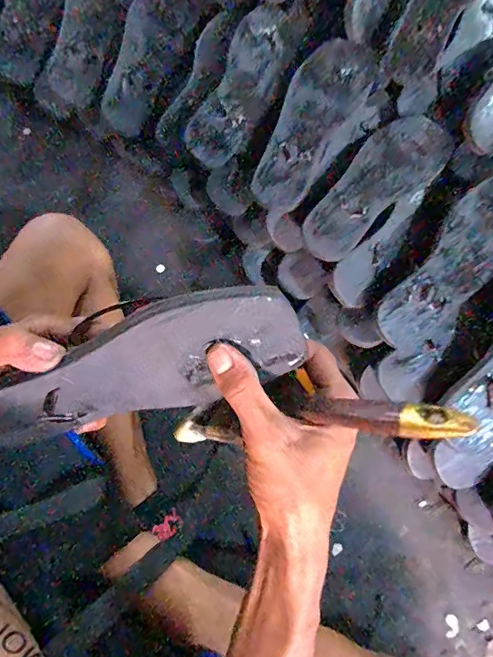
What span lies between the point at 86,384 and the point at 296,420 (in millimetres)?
135

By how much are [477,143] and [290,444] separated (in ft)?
1.56

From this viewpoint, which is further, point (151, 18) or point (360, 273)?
point (151, 18)

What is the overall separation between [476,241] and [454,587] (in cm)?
39.5

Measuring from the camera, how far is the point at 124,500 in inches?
17.46

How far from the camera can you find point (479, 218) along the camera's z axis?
0.53m

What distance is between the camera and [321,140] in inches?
21.40

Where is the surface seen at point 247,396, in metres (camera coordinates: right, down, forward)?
(0.000, 0.041, 0.264)

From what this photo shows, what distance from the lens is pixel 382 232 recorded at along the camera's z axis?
52.8 cm

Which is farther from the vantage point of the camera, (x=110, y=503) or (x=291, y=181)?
(x=291, y=181)

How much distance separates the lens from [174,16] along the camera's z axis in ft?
1.98

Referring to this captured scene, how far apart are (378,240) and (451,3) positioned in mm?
334

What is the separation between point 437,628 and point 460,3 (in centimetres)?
75.5

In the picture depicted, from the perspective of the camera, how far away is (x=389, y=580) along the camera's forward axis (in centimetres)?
50.7

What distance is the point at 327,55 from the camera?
0.56 metres

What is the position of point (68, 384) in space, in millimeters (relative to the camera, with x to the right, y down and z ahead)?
(-113, 36, 275)

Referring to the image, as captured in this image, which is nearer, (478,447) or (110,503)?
(110,503)

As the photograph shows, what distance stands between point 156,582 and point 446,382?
1.203 ft

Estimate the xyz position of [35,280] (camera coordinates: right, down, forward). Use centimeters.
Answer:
(-25.0, -5.6, 51.0)

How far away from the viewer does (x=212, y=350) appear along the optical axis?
0.27m

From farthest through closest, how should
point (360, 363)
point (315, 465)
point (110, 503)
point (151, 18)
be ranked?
point (151, 18), point (360, 363), point (110, 503), point (315, 465)

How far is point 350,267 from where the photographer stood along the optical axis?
1.710 ft

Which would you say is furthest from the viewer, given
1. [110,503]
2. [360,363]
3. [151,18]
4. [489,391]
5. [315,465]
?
[151,18]
